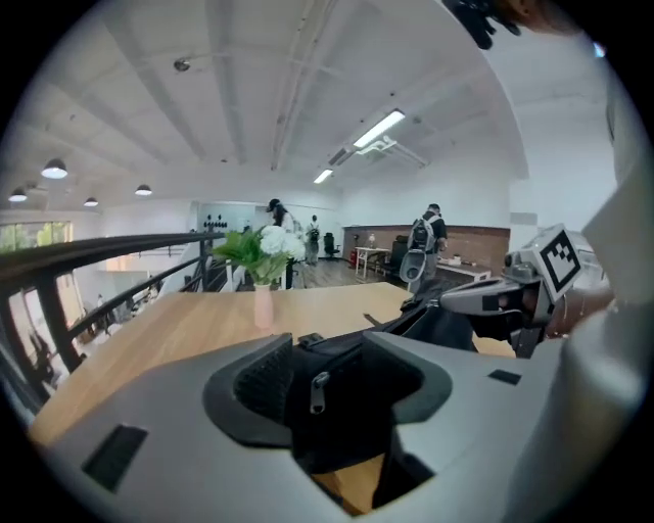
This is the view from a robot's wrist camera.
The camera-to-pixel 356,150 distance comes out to 271 cm.
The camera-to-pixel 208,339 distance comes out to 31 cm.
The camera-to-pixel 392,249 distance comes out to 349 cm.
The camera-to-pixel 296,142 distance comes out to 341 cm.
